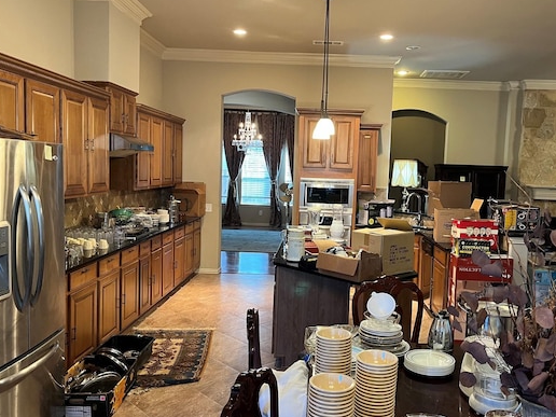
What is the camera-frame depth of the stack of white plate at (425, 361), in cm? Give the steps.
Edges: (403, 360), (454, 365)
True size parallel to the image plane ≈ 21.8 cm
Size in pixels = √((454 - 403)² + (365 - 360)²) = 51 px
Focal length ≈ 490 px
Distance from the camera = focal length · true size / size in pixels = 490 · 21.8 / 51 = 209.5 cm
